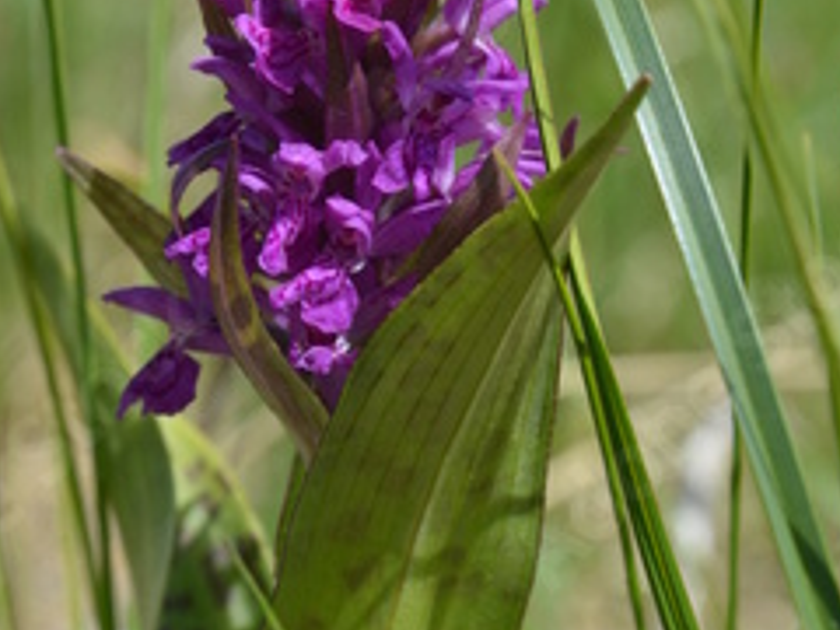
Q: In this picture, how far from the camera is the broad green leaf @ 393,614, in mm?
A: 227 millimetres
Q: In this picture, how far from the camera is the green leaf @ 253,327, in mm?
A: 223 millimetres
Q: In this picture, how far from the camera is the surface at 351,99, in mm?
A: 230 millimetres
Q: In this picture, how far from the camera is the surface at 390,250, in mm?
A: 231 millimetres
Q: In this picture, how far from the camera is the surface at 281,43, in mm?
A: 232 millimetres
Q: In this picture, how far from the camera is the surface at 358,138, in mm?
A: 231 millimetres
